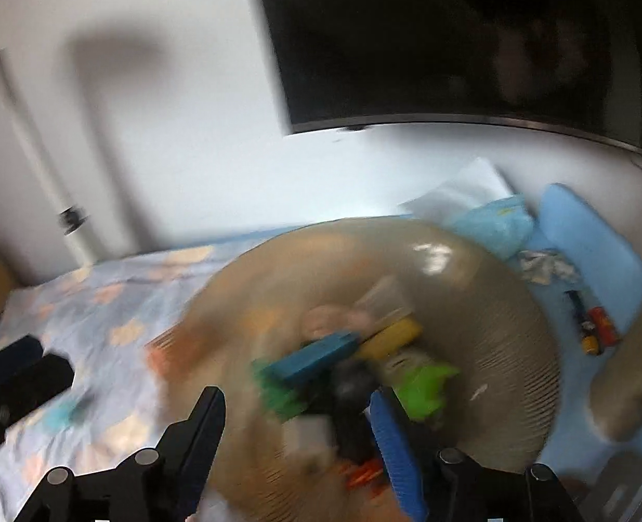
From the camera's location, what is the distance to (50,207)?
1.383ft

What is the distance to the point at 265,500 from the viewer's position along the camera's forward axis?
0.433ft

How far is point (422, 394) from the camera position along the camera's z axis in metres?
0.192

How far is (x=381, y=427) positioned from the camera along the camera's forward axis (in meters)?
0.090

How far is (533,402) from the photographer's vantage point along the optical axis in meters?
0.147

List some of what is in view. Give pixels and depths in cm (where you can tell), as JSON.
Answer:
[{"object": "yellow block", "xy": [396, 338], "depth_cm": 26.2}, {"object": "tan see-through bowl", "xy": [500, 359]}, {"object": "blue block", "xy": [313, 356], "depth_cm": 23.0}, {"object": "black slotted spatula", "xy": [630, 505]}, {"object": "small toy car", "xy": [603, 326]}]

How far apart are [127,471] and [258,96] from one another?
39.6cm

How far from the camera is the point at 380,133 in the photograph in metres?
0.381

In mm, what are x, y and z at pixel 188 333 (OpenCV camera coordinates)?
(-101, 54, 225)

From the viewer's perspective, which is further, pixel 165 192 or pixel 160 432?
pixel 165 192

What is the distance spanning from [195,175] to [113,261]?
0.173m

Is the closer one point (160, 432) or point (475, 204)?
point (160, 432)

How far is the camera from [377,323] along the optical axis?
0.271m

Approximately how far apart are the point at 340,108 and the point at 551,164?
336 millimetres

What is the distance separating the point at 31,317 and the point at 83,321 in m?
0.215

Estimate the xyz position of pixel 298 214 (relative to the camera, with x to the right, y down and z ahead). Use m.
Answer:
(-0.032, -0.066, 0.454)

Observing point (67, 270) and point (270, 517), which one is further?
point (67, 270)

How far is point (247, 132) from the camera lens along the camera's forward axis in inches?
15.10
